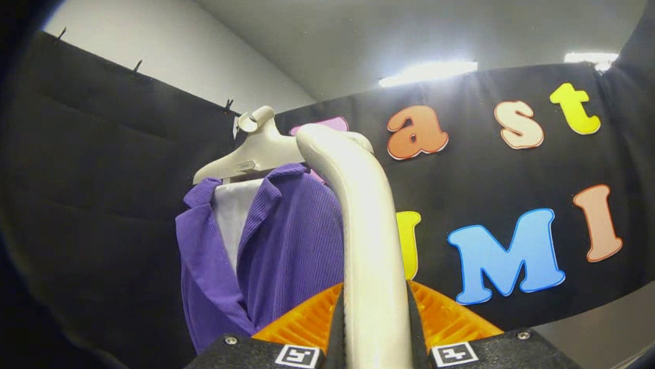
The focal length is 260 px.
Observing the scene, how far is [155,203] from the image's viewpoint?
83.9cm

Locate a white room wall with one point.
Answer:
(163,36)

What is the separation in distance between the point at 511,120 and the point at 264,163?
86.4 cm

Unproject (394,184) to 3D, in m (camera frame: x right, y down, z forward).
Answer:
(0.236, -0.001, 0.888)

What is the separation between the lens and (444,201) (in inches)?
30.57

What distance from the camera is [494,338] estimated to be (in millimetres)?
58

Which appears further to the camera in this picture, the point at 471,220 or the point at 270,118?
the point at 471,220

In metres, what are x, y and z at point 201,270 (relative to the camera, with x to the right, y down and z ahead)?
(-0.196, 0.147, 0.334)

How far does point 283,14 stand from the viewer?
1.85 meters

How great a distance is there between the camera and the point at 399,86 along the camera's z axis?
1.03 meters

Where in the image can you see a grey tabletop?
(631, 327)

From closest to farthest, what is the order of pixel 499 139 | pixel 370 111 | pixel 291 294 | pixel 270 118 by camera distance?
pixel 291 294
pixel 270 118
pixel 499 139
pixel 370 111

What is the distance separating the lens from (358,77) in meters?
3.00

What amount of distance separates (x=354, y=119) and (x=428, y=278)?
777mm

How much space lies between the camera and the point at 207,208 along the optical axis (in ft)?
1.28

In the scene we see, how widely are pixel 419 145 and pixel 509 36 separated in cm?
241.8

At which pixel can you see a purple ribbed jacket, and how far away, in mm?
[280,255], 309 mm

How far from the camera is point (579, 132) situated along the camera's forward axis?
0.56 m

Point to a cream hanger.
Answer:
[254, 155]

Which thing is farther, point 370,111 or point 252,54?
point 252,54

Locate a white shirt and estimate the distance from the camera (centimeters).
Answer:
(233, 213), 38.5 centimeters

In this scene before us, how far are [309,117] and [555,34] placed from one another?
294.6cm
